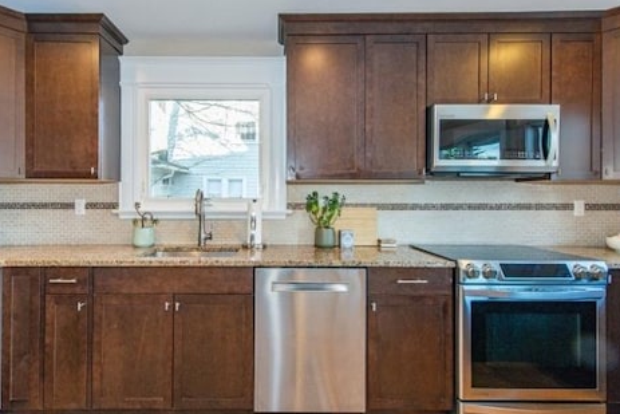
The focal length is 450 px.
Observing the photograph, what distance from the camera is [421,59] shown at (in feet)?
9.14

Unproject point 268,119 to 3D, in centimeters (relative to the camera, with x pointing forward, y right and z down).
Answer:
(310, -29, -61)

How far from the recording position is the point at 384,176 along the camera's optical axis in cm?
282

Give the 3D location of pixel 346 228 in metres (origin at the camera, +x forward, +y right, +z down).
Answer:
(3.14, 0.24, 0.15)

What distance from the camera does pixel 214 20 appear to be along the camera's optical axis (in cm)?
272

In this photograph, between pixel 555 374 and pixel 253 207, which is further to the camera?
pixel 253 207

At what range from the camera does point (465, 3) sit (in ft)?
8.61

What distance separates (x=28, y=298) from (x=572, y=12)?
3.54 meters

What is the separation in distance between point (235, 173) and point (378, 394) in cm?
166

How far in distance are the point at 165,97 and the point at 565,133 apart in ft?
8.50

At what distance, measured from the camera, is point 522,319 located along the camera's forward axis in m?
2.46

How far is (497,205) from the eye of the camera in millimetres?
3231

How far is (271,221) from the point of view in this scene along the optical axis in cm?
312

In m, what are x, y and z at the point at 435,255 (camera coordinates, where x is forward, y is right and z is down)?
(2.68, 0.73, 0.28)

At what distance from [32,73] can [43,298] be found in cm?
135

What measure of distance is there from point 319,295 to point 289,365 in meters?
0.41

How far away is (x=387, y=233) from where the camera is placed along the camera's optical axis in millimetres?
3188

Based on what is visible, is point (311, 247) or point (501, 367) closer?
point (501, 367)

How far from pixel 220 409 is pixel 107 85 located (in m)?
2.10

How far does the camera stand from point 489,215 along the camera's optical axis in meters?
3.23

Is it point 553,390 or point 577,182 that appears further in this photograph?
point 577,182
